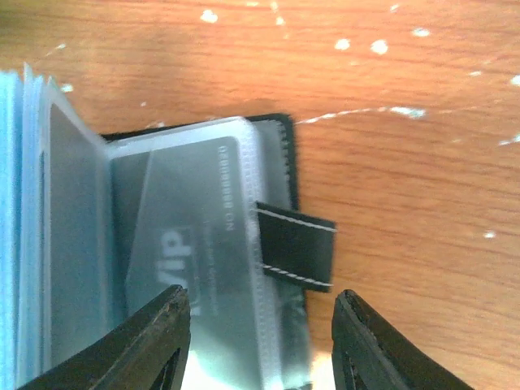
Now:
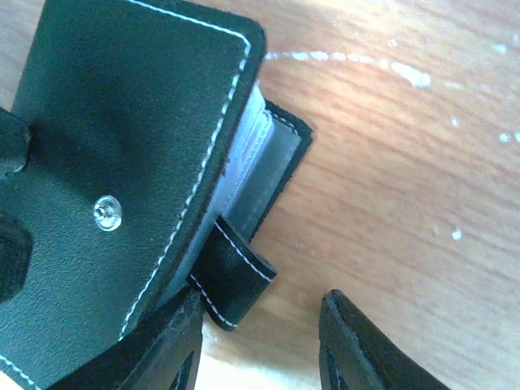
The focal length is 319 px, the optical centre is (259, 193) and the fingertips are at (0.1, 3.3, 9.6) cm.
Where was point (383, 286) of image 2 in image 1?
[437, 295]
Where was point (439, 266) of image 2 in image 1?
[484, 266]
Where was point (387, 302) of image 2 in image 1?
[444, 309]
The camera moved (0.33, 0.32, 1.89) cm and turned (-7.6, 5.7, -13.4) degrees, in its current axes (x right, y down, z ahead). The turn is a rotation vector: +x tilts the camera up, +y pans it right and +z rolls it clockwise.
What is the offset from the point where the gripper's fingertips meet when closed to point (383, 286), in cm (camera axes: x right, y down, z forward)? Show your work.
Same point in image 1: (437, 295)
Lens distortion: small
Corrected for the turn = (437, 295) rotated by (7.6, -5.7, 13.4) degrees = (371, 278)
Shift in x = 371 - 383 = -12 px
Pixels from centre = 371 - 259 = 112 px
Depth = (focal length × move right - pixels from centre × move ahead) / shift = (319 × 0.33 - 112 × 1.89) / (-12) = (105.27 - 211.68) / (-12) = -106.41 / (-12) = 8.9 cm
Right of the camera = (x - centre x) × depth / focal length = (383 - 259) × 8.9 / 319 = 3.5 cm
Down from the camera = (y - centre y) × depth / focal length = (286 - 193) × 8.9 / 319 = 2.6 cm
Offset = (right, down, depth) - fingertips = (3.5, 2.6, 8.9) - (0.1, 3.3, 9.6) = (3.4, -0.7, -0.7) cm
Between the fingers? maybe
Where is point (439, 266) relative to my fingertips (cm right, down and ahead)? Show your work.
Same point in image 1: (484, 266)
Lens distortion: small
Corrected for the turn = (484, 266) rotated by (7.6, -5.7, 13.4) degrees = (418, 262)
Shift in x = 418 - 439 = -21 px
Pixels from centre = 418 - 259 = 159 px
Depth = (focal length × move right - pixels from centre × move ahead) / shift = (319 × 0.33 - 159 × 1.89) / (-21) = (105.27 - 300.51) / (-21) = -195.24 / (-21) = 9.3 cm
Right of the camera = (x - centre x) × depth / focal length = (439 - 259) × 9.3 / 319 = 5.2 cm
Down from the camera = (y - centre y) × depth / focal length = (266 - 193) × 9.3 / 319 = 2.1 cm
Offset = (right, down, depth) - fingertips = (5.2, 2.1, 9.3) - (0.1, 3.3, 9.6) = (5.1, -1.2, -0.3) cm
Between the fingers? no
